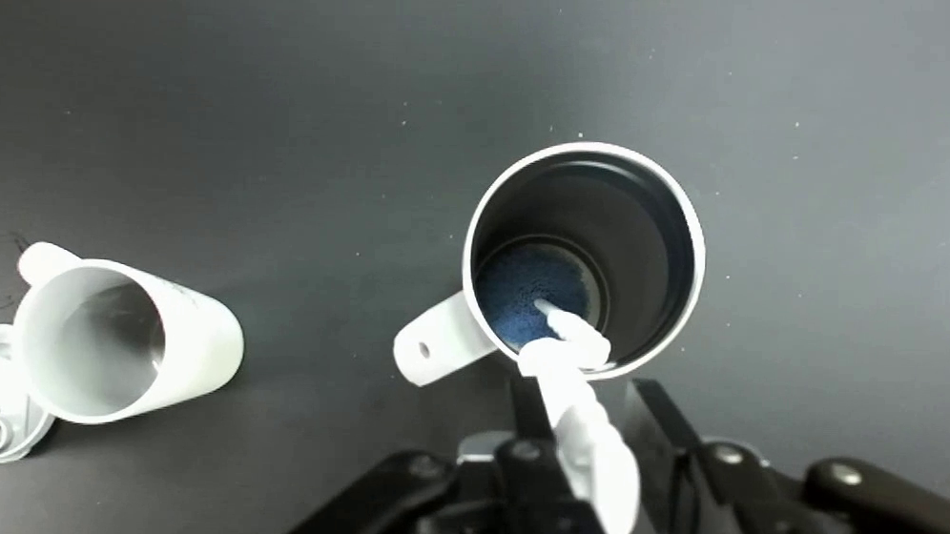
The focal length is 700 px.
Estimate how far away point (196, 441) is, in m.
0.489
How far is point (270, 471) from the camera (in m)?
0.487
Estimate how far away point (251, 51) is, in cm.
48.7
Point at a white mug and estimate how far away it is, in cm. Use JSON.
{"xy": [128, 344], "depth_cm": 46.0}
